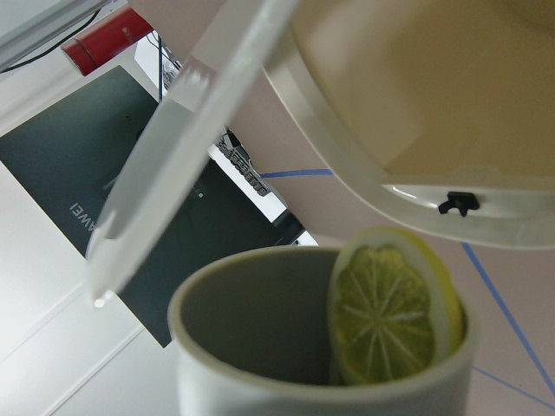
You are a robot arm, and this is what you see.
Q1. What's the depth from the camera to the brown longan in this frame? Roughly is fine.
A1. This image doesn't seem to have a brown longan in it.

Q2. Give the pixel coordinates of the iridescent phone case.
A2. I can't find the iridescent phone case in this picture.

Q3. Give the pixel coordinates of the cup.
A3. (261, 347)

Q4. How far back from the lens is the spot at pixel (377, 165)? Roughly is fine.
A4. Estimated at 19 cm.

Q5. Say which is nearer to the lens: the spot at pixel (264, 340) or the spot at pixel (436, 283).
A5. Looks like the spot at pixel (436, 283).

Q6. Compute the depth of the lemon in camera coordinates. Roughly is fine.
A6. It's about 13 cm away.

